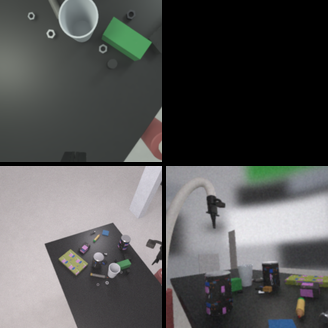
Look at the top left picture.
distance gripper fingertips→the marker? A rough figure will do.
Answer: Around 37 centimeters.
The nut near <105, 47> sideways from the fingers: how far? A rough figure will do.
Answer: 5 centimeters right.
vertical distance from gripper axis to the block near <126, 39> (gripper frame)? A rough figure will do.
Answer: 13 centimeters up.
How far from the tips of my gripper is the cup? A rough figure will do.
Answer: Around 35 centimeters.
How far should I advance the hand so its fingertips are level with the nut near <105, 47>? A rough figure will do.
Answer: Around 30 centimeters.
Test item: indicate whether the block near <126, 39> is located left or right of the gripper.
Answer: Right.
